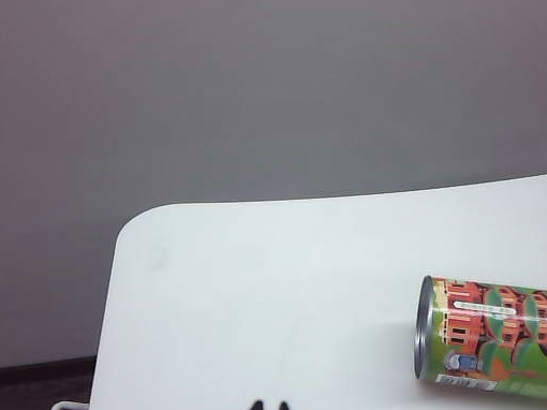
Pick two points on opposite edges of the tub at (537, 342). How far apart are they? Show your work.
Physical size ≈ 6.2 cm
Opposite edges: (528, 395), (542, 290)
Size in pixels = √((542 − 528)² + (395 − 290)²) = 106 px
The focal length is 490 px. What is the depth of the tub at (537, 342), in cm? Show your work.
Depth = focal length × physical size / size in pixels = 490 × 6.2 / 106 = 28.7 cm
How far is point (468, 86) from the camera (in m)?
0.813
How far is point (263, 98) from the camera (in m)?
0.759
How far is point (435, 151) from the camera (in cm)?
89.2
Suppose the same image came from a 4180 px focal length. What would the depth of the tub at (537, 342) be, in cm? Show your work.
Depth = focal length × physical size / size in pixels = 4180 × 6.2 / 106 = 244.5 cm
